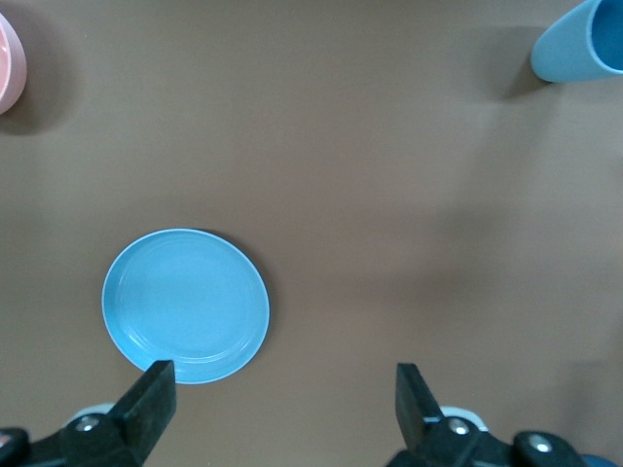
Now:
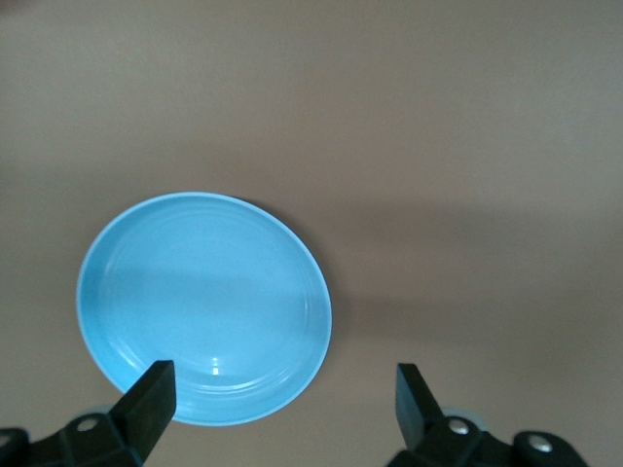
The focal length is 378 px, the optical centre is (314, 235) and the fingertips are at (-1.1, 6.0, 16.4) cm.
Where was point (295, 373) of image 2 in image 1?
[250, 342]
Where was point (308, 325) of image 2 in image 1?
[255, 311]
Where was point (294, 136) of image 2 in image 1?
[234, 187]
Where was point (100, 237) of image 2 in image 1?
[114, 264]
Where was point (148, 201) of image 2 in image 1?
[143, 237]
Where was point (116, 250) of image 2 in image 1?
[125, 270]
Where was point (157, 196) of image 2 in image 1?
[148, 233]
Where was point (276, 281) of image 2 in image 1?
[232, 283]
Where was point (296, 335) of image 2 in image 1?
[249, 318]
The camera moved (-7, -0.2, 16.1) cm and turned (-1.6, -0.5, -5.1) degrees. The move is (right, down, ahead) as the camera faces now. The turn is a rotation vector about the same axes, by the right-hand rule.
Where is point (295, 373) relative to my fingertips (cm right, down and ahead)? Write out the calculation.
In image 1: (250, 342)
Lens distortion: small
Corrected for the turn = (250, 342) rotated by (1.6, 0.5, 5.1) degrees = (245, 325)
Disparity in x = 245 - 295 = -50 px
Pixels from centre = 245 - 314 = -69 px
Depth = (focal length · move right - pixels from centre · move ahead) / disparity = (378 · (-7) - (-69) · 16.1) / (-50) = (-2646 - (-1110.9)) / (-50) = -1535.1 / (-50) = 30.7 cm
Right of the camera = (x - centre x) · depth / focal length = (295 - 314) · 30.7 / 378 = -1.5 cm
Down from the camera = (y - centre y) · depth / focal length = (373 - 235) · 30.7 / 378 = 11.2 cm
Offset = (right, down, depth) - fingertips = (-1.5, 11.2, 30.7) - (-1.1, 6.0, 16.4) = (-0.4, 5.2, 14.3) cm
Between the fingers? no
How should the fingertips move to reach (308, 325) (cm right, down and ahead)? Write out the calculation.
In image 1: (255, 311)
Lens distortion: small
Corrected for the turn = (255, 311) rotated by (1.6, 0.5, 5.1) degrees = (253, 295)
Disparity in x = 253 - 308 = -55 px
Pixels from centre = 253 - 314 = -61 px
Depth = (focal length · move right - pixels from centre · move ahead) / disparity = (378 · (-7) - (-61) · 16.1) / (-55) = (-2646 - (-982.1)) / (-55) = -1663.9 / (-55) = 30.3 cm
Right of the camera = (x - centre x) · depth / focal length = (308 - 314) · 30.3 / 378 = -0.5 cm
Down from the camera = (y - centre y) · depth / focal length = (325 - 235) · 30.3 / 378 = 7.2 cm
Offset = (right, down, depth) - fingertips = (-0.5, 7.2, 30.3) - (-1.1, 6.0, 16.4) = (0.6, 1.2, 13.9) cm
Between the fingers? no
